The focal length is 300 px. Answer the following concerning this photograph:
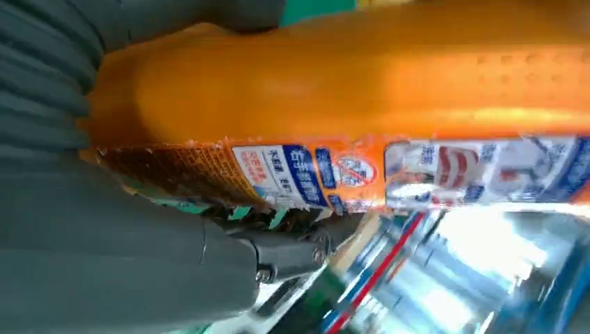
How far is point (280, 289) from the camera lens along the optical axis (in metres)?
0.834

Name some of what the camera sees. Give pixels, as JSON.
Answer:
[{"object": "bottle", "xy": [361, 104]}]
